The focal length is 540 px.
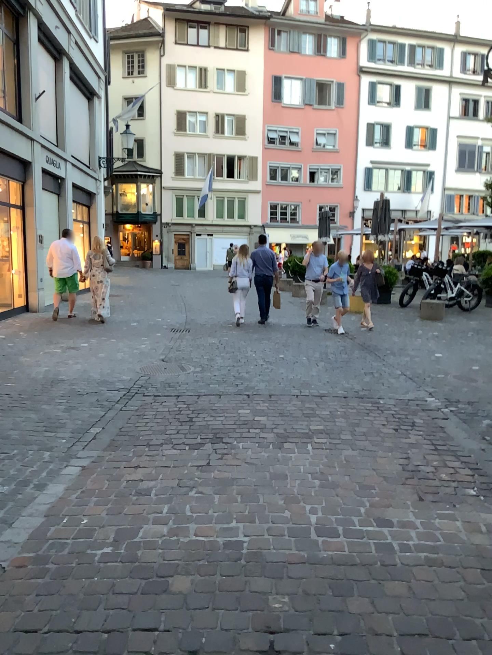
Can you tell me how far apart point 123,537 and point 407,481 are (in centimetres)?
168

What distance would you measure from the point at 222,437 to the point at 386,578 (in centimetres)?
196

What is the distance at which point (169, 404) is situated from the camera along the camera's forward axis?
16.1 ft

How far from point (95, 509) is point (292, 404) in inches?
92.3

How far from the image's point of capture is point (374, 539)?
2.53 metres

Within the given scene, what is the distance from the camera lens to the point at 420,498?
2.98m

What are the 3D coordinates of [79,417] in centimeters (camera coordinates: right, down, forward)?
(-138, 81, 450)

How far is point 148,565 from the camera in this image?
2.33m

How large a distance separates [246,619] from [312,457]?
5.51 feet

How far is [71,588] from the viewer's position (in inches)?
86.4

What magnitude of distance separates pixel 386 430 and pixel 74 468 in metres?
2.33

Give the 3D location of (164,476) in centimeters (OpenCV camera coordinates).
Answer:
(-50, 95, 331)

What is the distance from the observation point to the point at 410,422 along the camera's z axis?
4418 mm

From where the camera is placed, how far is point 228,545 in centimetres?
248

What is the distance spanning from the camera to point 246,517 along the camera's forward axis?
2.76 metres

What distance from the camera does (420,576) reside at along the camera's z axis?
2.25m

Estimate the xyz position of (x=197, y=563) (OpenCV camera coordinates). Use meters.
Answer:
(-0.21, 1.05, 2.34)
